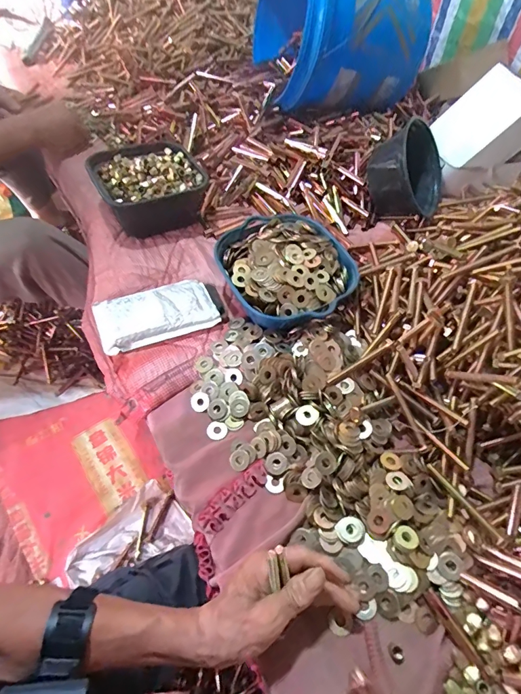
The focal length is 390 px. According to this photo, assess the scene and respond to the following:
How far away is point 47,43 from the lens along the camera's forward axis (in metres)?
1.06

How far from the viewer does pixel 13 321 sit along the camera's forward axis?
104.8 centimetres

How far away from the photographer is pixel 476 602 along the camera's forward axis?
0.39 m

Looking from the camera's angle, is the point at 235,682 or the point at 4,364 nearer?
the point at 235,682

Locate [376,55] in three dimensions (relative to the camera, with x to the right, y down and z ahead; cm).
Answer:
(21.4, -54.0, 73.1)

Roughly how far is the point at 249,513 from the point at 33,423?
73.2cm

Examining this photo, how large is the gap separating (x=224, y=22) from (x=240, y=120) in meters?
0.40

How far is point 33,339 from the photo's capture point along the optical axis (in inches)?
40.48

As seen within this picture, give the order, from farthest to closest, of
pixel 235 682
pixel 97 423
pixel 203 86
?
pixel 97 423 > pixel 203 86 > pixel 235 682

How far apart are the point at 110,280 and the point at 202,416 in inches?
10.68

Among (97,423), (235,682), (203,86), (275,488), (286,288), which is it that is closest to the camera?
(275,488)

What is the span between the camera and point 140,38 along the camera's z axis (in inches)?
37.78

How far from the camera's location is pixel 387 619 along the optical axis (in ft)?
1.28

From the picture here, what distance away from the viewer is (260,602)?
0.35 m

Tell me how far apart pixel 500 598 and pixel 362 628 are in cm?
13.3

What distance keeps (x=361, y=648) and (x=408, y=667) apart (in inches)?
1.74

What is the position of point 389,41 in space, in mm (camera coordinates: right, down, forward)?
(238, -563, 727)

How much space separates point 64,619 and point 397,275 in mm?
543

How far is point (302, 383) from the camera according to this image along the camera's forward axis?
50.0cm

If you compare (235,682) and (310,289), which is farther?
(235,682)

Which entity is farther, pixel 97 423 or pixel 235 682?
pixel 97 423

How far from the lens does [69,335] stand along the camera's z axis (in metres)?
1.04

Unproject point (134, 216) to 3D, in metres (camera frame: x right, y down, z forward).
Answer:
(-0.199, -0.206, 0.623)
